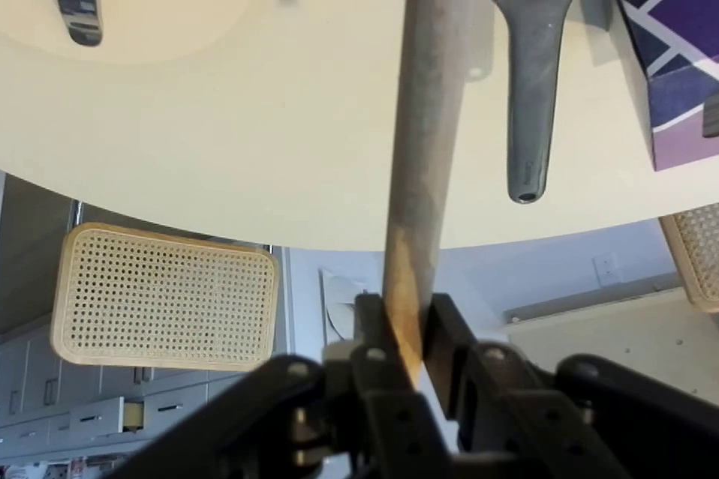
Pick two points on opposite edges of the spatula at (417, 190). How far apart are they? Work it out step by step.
Actual span ≈ 1.4 cm
Edges: (390, 188), (447, 194)
Span in pixels = sqrt((447 - 390)^2 + (194 - 188)^2) = 57 px
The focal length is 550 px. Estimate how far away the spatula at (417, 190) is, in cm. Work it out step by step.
Depth = focal length * actual span / span in pixels = 550 * 1.4 / 57 = 13.5 cm
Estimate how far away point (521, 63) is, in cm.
27.0
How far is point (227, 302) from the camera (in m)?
1.172
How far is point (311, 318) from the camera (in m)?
2.137
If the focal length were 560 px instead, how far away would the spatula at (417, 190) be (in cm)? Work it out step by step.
Depth = focal length * actual span / span in pixels = 560 * 1.4 / 57 = 13.8 cm
